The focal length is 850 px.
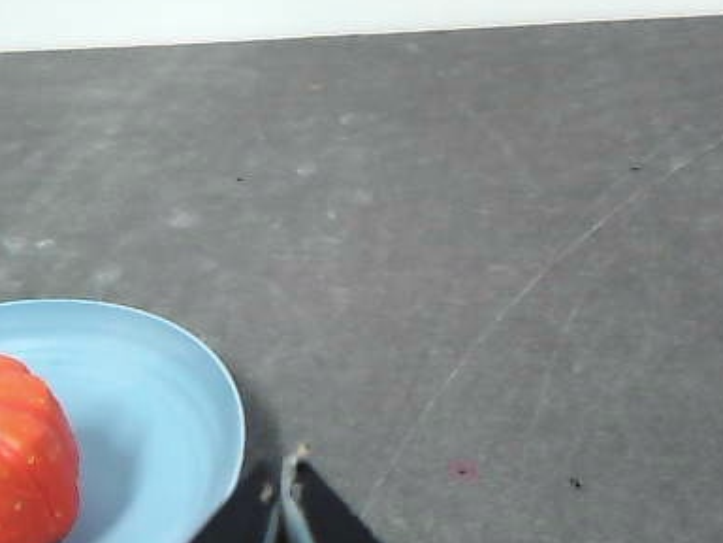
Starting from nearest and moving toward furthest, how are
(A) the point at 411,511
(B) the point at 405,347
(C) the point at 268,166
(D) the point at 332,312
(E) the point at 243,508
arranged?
(E) the point at 243,508, (A) the point at 411,511, (B) the point at 405,347, (D) the point at 332,312, (C) the point at 268,166

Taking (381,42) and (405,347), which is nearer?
(405,347)

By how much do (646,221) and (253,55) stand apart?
0.400 m

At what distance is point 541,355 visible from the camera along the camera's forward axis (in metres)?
0.349

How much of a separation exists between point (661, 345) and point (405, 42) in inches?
17.35

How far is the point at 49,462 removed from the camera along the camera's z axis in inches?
9.75

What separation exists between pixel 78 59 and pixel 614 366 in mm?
581

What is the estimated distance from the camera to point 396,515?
10.98 inches

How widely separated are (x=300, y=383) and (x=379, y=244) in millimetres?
115

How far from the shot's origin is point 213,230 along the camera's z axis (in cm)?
45.7

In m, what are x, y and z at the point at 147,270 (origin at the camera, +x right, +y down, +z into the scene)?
(-0.109, -0.001, 0.424)

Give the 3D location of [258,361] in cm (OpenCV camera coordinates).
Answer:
(-4.3, 3.8, 35.6)

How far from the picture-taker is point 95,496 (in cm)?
28.8

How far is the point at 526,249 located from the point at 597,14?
0.388 m

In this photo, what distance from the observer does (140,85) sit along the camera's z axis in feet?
2.208

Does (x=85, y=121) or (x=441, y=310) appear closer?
(x=441, y=310)

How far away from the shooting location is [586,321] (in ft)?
1.206

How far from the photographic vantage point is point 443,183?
19.28 inches

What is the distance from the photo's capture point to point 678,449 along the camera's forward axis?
301 mm

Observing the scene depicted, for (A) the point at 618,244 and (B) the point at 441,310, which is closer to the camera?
(B) the point at 441,310

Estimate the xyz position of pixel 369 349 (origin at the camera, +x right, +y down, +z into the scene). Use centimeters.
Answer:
(0.4, 3.3, 35.8)

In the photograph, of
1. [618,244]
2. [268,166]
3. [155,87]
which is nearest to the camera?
[618,244]

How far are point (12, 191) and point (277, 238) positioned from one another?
0.622ft
